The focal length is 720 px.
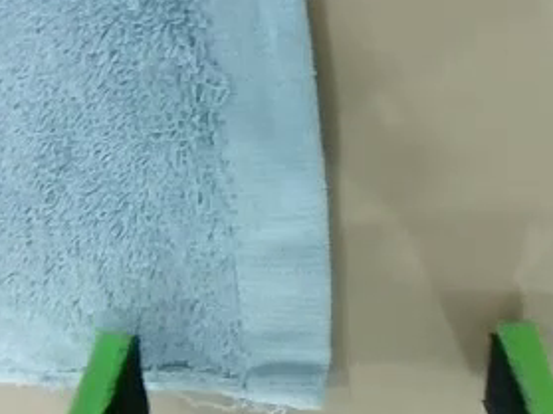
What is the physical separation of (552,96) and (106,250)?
95 mm

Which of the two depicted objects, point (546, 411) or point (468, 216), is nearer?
point (546, 411)

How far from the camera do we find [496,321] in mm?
145

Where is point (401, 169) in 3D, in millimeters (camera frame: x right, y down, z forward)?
(23, -7, 133)

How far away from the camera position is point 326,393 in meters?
0.159

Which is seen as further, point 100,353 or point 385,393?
point 385,393

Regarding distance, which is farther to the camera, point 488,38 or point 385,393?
point 385,393

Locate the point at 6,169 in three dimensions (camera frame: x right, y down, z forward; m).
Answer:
(-0.057, -0.007, 0.145)

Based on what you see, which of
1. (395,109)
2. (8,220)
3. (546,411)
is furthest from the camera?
(8,220)

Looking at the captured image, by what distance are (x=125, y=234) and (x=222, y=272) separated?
0.071 ft

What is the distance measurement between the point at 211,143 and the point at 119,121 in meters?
0.018

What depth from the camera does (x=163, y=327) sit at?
157 millimetres

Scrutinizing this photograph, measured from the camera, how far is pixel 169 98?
0.437 ft

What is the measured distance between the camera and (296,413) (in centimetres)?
16.3

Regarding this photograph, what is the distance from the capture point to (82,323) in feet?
0.525

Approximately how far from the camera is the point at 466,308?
0.474 ft

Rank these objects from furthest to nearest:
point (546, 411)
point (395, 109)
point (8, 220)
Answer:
point (8, 220) → point (395, 109) → point (546, 411)

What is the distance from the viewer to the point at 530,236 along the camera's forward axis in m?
0.136

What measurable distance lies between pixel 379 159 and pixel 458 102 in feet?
0.060

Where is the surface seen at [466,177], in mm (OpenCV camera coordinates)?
(36, -5, 132)

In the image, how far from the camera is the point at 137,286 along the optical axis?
153 millimetres

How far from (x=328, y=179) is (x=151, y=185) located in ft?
0.115
